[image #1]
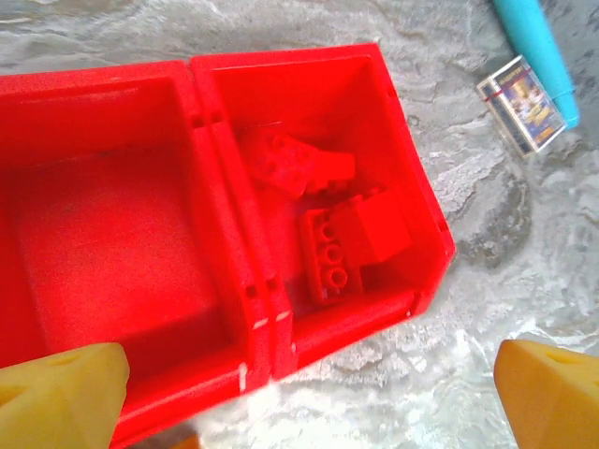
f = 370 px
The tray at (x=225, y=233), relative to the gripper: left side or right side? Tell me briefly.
Looks like left.
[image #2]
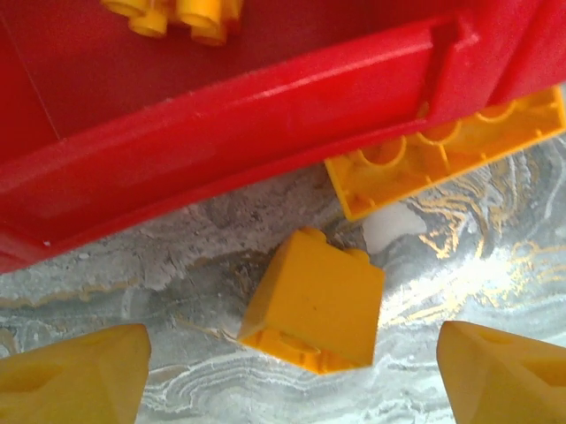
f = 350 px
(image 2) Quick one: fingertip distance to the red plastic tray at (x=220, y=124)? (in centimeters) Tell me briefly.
6.0 cm from the fingertips.
